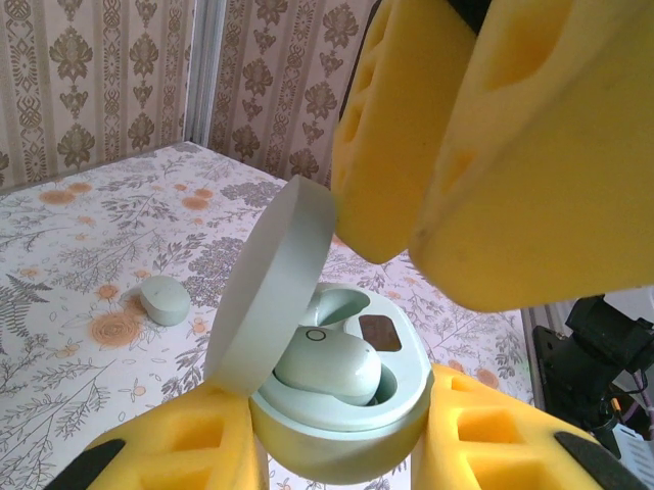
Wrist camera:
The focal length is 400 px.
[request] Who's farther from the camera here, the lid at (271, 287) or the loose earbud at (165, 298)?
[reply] the loose earbud
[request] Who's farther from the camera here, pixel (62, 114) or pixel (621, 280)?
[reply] pixel (62, 114)
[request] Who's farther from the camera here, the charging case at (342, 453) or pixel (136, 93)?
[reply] pixel (136, 93)
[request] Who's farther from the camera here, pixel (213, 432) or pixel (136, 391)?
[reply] pixel (136, 391)
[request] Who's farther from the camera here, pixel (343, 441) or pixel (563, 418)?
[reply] pixel (563, 418)
